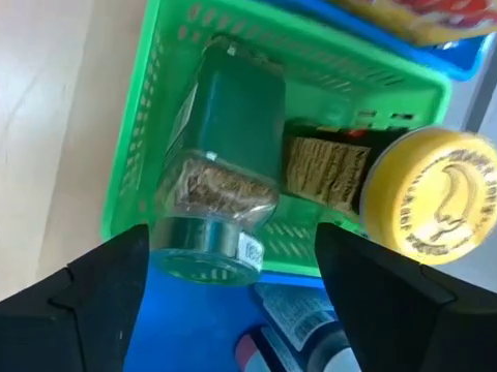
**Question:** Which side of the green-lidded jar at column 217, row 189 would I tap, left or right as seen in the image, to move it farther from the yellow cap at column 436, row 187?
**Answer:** right

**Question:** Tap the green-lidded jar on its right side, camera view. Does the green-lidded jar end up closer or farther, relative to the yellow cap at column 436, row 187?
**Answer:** farther

